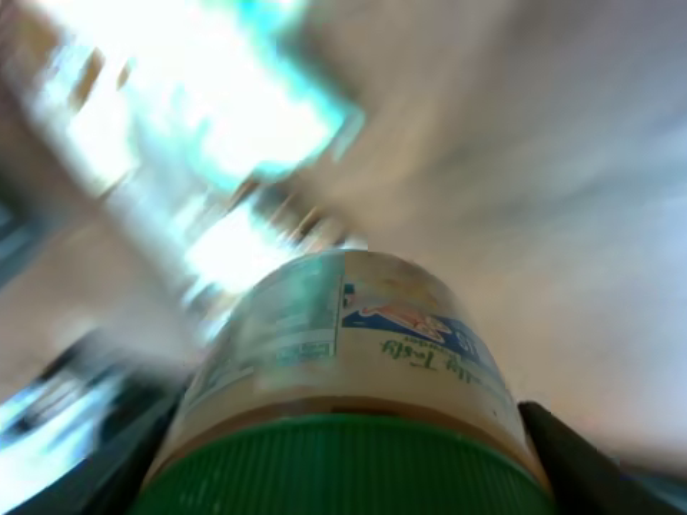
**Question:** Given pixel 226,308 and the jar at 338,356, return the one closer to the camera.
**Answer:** the jar at 338,356

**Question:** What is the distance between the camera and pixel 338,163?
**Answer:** 0.215 m

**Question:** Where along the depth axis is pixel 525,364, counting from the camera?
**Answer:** 0.240 m

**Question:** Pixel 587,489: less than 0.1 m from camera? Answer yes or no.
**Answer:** yes

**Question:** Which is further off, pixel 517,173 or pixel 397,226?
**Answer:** pixel 397,226

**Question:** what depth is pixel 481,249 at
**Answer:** 0.204 m

